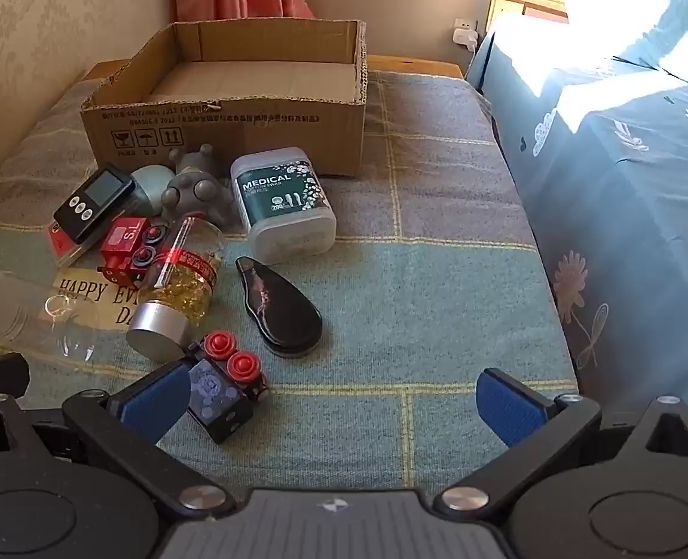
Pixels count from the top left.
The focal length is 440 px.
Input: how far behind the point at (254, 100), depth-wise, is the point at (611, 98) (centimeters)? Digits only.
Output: 50.9
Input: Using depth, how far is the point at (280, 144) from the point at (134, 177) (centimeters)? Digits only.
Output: 13.4
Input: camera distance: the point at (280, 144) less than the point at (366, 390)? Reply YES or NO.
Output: NO
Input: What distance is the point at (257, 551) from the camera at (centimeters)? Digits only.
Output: 4.7
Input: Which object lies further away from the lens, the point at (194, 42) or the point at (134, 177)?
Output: point at (194, 42)
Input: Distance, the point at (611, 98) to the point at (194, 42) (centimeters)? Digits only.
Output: 89.6
